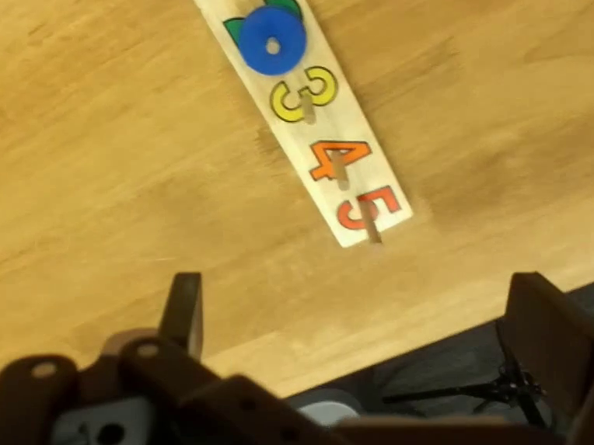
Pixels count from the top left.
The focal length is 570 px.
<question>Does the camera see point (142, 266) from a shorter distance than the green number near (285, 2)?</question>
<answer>No.</answer>
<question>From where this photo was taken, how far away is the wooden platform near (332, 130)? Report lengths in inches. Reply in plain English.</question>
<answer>Measured from the camera, the wooden platform near (332, 130) is 14.0 inches away.</answer>
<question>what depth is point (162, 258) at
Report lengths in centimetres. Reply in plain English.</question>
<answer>Point (162, 258) sits 40.8 centimetres from the camera.</answer>
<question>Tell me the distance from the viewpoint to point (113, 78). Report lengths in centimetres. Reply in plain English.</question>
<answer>The camera sees point (113, 78) at a depth of 34.0 centimetres.</answer>
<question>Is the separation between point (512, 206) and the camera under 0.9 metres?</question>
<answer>Yes.</answer>
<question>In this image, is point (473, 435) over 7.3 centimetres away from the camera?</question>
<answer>Yes.</answer>
